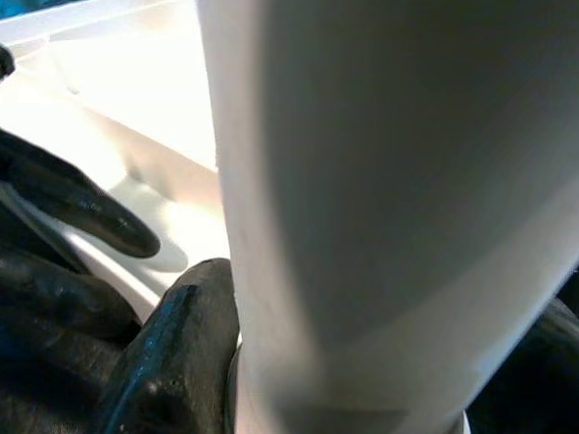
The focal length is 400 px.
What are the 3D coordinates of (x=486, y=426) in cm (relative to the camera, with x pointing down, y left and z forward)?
(3.3, -3.1, 6.3)

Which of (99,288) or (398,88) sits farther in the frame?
(99,288)

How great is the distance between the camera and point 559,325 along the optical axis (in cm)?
6.3

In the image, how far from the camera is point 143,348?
60 mm

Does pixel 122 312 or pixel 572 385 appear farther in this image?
pixel 122 312

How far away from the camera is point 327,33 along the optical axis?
0.136ft

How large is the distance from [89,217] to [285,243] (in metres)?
0.128

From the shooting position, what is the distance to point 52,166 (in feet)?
0.514

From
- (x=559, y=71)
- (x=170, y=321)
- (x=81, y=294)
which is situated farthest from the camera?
(x=81, y=294)

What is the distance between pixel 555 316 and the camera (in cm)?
6.4

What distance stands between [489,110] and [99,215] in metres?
0.151

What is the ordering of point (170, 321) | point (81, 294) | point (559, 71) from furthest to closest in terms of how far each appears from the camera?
1. point (81, 294)
2. point (170, 321)
3. point (559, 71)

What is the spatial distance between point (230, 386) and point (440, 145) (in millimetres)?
49

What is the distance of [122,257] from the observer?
17.1 centimetres

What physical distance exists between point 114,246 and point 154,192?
5.3cm

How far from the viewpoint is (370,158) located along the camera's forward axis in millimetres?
47

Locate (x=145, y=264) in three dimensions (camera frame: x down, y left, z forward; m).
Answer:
(0.020, 0.062, 0.170)

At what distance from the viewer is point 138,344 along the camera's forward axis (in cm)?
6.1

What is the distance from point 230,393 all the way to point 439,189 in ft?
0.149

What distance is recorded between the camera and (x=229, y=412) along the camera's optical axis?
0.064 m

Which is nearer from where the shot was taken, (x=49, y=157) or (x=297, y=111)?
(x=297, y=111)

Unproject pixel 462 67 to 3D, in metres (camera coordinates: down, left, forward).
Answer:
(-0.015, -0.018, 0.040)

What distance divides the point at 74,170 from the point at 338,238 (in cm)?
14.5
